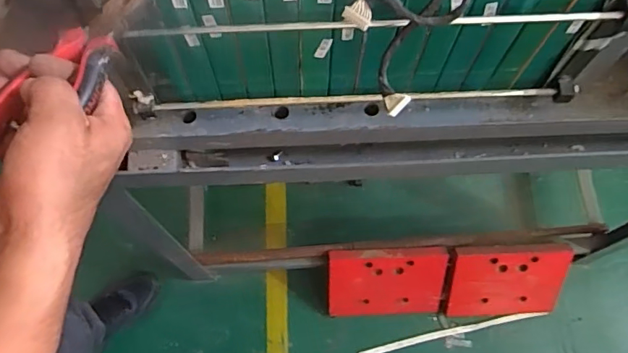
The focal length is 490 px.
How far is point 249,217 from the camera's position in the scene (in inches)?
52.67

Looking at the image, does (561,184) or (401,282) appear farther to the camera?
(561,184)

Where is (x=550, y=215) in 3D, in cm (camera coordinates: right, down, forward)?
(62.5, 10.2, 130.2)

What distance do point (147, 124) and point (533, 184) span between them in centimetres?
109.2

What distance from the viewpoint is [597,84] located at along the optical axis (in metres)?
0.602

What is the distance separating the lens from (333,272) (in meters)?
1.136

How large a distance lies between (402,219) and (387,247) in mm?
223

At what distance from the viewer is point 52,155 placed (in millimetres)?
279

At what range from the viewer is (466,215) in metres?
1.325

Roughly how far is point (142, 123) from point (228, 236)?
773 mm

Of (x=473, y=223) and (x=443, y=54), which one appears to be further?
(x=473, y=223)

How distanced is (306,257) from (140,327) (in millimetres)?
458

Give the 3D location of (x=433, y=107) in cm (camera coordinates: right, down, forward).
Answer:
(14.2, -8.3, 59.1)

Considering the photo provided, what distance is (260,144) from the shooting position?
0.606 metres

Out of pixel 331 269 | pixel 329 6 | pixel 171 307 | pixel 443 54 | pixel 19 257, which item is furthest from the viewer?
pixel 171 307

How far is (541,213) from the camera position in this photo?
131.0 centimetres

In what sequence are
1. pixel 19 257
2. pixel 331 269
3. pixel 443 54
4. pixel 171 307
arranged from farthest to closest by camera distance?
pixel 171 307 > pixel 331 269 > pixel 443 54 > pixel 19 257

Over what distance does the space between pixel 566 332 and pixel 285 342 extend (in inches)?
27.17

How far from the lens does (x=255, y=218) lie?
52.60 inches

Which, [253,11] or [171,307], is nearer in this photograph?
[253,11]

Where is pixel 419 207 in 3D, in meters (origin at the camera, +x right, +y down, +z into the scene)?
(0.290, 0.084, 1.350)

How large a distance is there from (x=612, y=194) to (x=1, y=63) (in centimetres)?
137.1

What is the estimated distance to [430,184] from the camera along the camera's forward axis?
1379 millimetres
